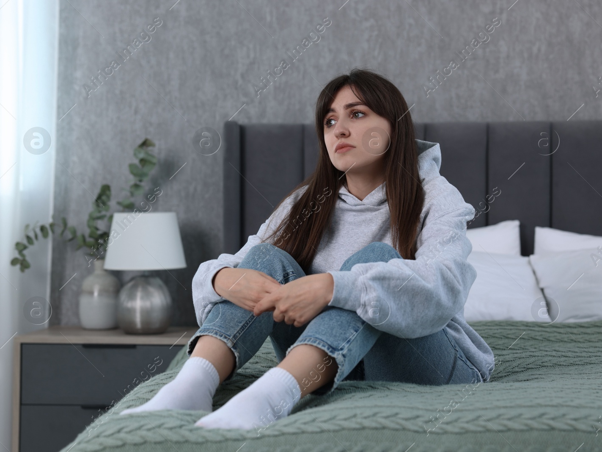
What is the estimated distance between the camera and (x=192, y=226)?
101 inches

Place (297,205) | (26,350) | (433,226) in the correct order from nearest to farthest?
(433,226)
(297,205)
(26,350)

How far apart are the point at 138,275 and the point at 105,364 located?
430mm

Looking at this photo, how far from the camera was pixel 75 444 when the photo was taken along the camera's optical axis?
0.81 meters

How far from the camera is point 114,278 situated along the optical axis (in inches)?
93.7

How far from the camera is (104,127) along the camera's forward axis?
2.59 meters

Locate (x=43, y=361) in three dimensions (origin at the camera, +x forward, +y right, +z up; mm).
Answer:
(2152, -968, -511)

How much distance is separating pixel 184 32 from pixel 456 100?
1.23 metres

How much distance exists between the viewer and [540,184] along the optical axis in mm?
2305

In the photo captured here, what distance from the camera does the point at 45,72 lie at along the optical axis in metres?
2.51

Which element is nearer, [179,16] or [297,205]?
[297,205]

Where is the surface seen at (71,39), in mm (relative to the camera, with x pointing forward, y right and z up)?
(2575, -1034, 839)

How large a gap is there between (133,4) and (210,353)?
208cm

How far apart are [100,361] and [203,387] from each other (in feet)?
4.55

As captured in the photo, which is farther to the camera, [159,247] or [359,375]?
[159,247]

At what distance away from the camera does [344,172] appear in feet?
4.85

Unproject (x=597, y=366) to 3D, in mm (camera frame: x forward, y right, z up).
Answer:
(1332, 681, -321)

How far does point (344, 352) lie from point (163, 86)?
1.96 meters

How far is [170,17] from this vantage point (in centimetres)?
256

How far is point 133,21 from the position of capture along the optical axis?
2.57 meters

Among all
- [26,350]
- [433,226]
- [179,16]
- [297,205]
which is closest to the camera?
[433,226]

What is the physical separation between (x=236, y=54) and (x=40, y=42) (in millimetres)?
838

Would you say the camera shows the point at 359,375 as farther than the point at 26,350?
No
